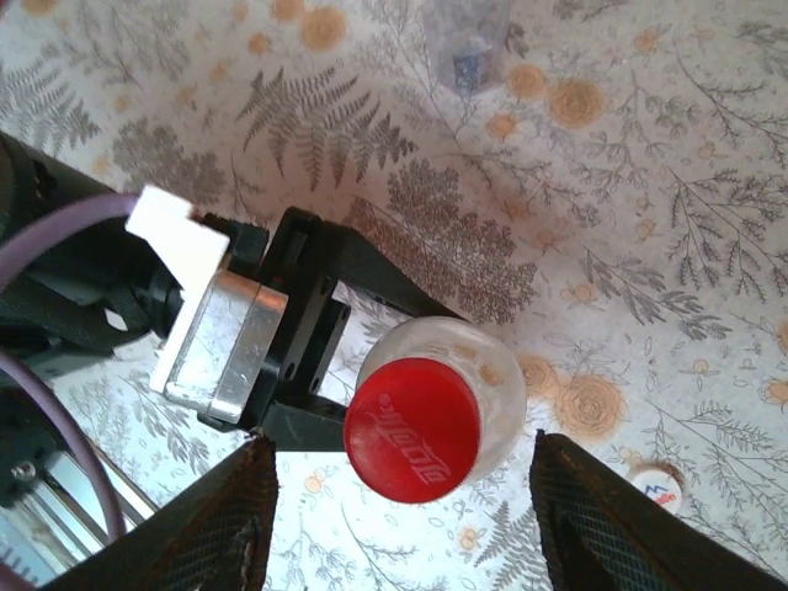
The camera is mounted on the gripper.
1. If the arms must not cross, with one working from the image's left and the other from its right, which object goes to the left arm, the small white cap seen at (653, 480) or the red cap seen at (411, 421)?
The red cap.
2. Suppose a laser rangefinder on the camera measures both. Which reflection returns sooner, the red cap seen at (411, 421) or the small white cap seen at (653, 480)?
The red cap.
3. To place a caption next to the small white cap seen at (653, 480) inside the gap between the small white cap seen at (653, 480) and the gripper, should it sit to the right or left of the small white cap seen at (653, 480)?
Left.
